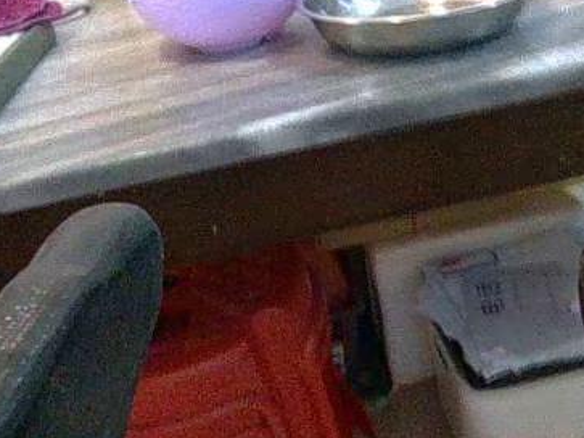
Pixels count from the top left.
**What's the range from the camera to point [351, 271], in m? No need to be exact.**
About 1.04 metres

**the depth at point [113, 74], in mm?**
About 474 millimetres

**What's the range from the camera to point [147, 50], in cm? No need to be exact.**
About 51 centimetres

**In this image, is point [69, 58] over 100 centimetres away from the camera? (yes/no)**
No

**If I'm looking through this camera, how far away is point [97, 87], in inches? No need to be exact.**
About 18 inches

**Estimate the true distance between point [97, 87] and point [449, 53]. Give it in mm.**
About 239 millimetres

